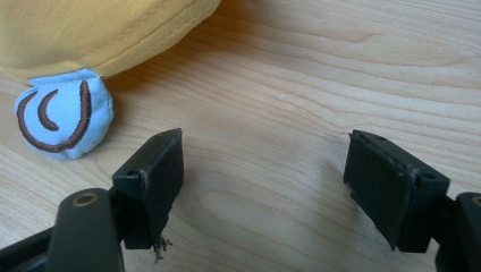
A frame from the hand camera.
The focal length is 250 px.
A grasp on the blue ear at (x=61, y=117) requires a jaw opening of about 4.0 centimetres.
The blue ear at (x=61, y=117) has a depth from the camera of 9.7 centimetres.
